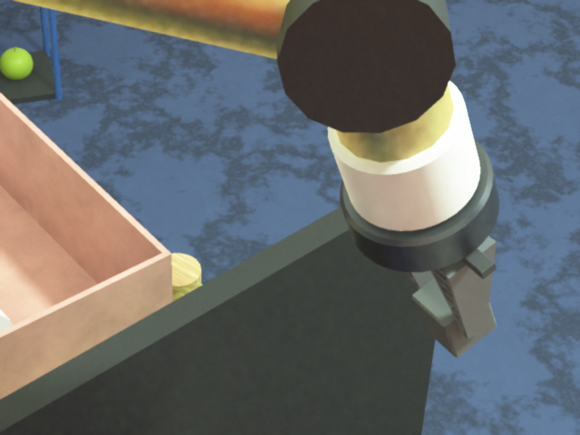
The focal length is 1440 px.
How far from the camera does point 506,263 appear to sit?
274.7 centimetres

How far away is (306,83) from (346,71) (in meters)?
0.018

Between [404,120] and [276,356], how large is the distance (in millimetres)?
358

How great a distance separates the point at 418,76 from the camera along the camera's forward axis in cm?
60.6

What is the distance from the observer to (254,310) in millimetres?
901

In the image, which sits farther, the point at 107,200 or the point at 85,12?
the point at 107,200

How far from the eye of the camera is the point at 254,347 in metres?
0.924

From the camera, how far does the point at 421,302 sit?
801 millimetres

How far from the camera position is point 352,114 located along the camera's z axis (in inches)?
24.36

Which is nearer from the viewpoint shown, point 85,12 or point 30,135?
point 85,12

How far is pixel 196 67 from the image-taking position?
3198 mm

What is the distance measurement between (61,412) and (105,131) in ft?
7.300

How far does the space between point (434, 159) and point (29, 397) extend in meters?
0.288

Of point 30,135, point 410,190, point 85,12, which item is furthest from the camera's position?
point 30,135

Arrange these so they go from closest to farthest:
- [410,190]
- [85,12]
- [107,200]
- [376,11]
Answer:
[376,11] < [85,12] < [410,190] < [107,200]

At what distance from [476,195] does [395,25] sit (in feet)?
0.470

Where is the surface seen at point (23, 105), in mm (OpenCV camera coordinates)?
(-569, -239, 3068)

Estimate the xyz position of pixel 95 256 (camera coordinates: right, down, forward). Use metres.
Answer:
(-0.174, 0.035, 1.291)

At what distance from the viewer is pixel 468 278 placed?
0.735 metres

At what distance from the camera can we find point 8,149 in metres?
1.358

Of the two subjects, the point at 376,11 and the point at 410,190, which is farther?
the point at 410,190

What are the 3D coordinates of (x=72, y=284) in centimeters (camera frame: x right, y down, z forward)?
(-19.8, 6.1, 131.2)

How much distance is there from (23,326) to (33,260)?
23.4 centimetres
